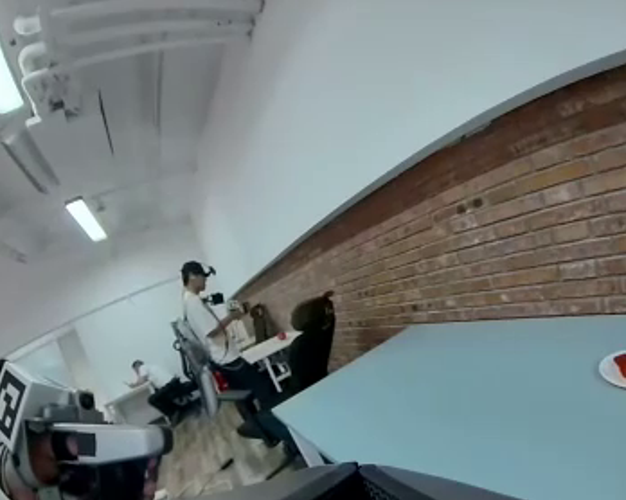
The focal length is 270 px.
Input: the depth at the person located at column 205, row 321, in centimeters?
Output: ~206.2 cm
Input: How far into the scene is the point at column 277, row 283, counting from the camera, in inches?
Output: ~102.8 in
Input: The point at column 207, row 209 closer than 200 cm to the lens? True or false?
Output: false
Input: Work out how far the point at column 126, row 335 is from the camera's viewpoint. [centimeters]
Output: ~353.6 cm
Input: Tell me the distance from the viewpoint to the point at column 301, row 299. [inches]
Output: ~89.5 in
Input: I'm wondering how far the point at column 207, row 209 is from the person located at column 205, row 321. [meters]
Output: ~1.932 m
